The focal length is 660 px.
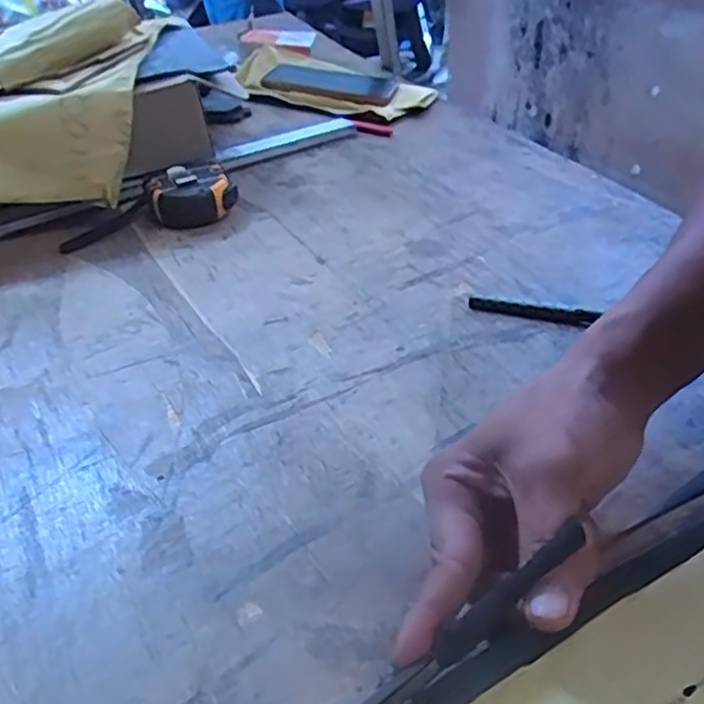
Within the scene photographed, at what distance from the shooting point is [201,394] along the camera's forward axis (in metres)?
0.434

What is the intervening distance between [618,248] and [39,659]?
52.8 centimetres

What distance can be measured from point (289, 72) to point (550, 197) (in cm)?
43.4

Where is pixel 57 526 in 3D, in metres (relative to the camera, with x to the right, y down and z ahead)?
(-0.158, 0.094, 0.349)

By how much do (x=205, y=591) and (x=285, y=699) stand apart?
6.9cm

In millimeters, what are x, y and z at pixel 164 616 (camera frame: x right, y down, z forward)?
(-89, 125, 302)

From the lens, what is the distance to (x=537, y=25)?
6.599 ft

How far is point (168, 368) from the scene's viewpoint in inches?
18.04

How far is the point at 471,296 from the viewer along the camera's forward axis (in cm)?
51.8

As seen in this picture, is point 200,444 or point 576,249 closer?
point 200,444

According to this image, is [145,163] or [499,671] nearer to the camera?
[499,671]

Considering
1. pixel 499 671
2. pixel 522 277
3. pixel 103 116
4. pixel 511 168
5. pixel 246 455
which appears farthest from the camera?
pixel 511 168

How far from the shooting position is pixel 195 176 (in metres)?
0.627

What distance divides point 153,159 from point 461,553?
1.741 ft

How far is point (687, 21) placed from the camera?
1.668 m

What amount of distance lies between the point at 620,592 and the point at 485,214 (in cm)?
41.3

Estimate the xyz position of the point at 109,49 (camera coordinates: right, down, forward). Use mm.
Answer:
(-226, -280, 650)

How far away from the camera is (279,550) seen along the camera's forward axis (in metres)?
0.331

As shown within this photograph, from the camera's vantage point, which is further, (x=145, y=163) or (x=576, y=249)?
(x=145, y=163)

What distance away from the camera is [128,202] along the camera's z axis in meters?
0.670

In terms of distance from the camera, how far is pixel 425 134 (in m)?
0.802

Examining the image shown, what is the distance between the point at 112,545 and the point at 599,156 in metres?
1.987

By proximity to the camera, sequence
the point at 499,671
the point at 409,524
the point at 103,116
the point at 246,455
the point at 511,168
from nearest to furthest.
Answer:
the point at 499,671 < the point at 409,524 < the point at 246,455 < the point at 103,116 < the point at 511,168
